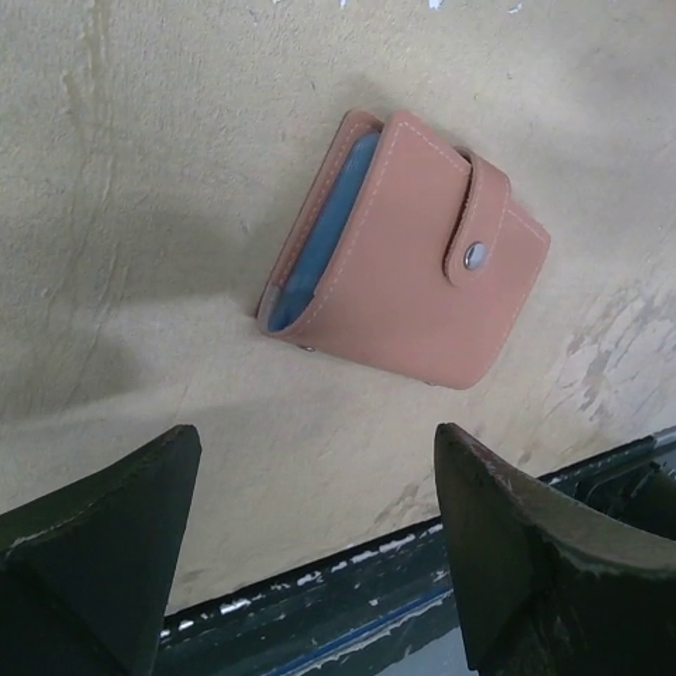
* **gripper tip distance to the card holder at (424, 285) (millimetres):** 64
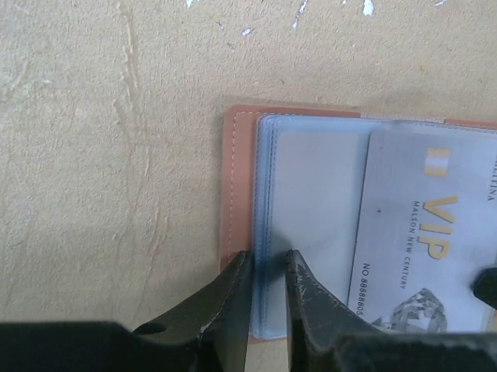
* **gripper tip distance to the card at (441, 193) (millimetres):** 81
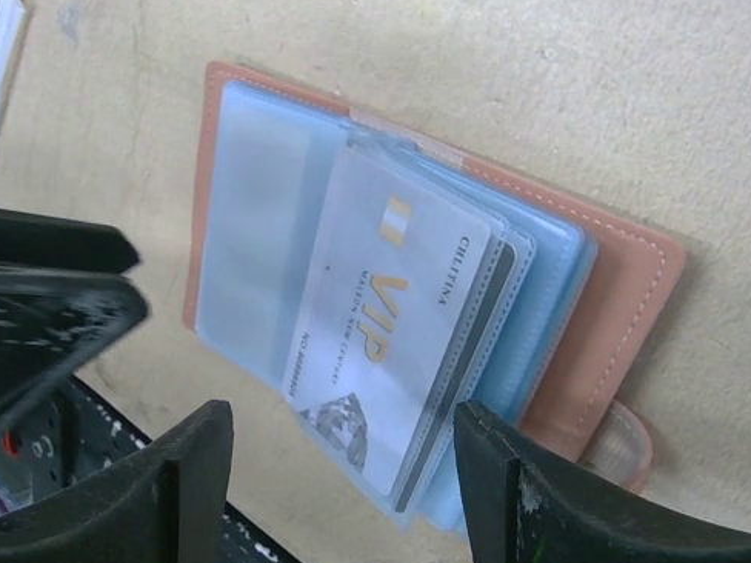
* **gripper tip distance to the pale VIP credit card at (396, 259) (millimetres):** 42
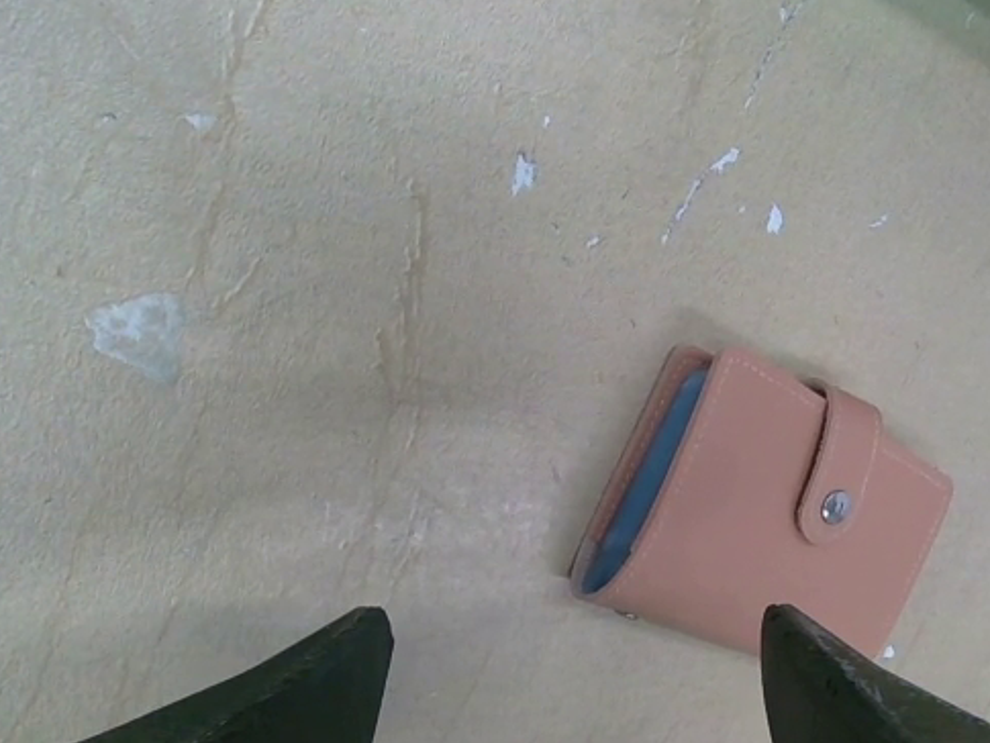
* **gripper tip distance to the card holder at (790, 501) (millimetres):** 89
